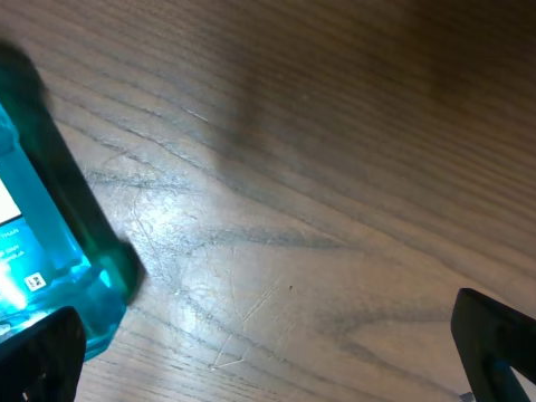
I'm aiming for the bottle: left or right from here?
Left.

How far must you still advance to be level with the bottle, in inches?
1.8 inches.

